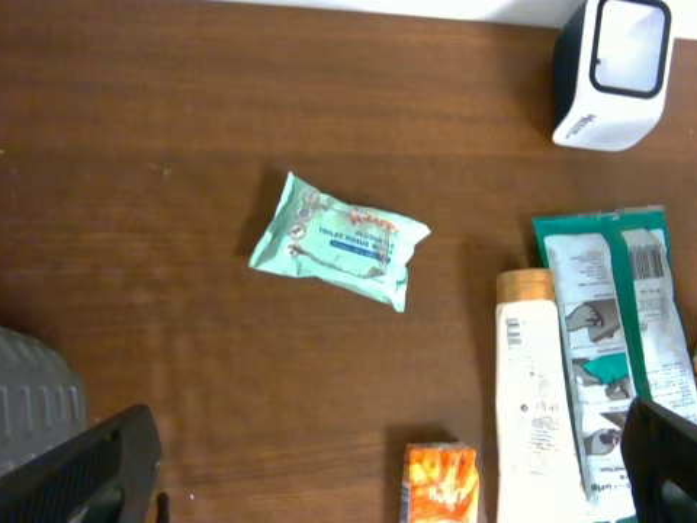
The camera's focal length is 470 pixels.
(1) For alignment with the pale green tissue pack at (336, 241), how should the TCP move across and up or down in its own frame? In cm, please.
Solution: Left: 4.5 centimeters and down: 7.5 centimeters
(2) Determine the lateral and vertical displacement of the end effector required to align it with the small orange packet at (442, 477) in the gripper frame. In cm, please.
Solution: Right: 3.7 centimeters and down: 23.3 centimeters
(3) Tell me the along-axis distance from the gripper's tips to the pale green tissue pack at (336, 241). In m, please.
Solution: Approximately 0.265 meters
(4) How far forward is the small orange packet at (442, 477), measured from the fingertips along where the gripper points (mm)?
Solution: Approximately 179 millimeters
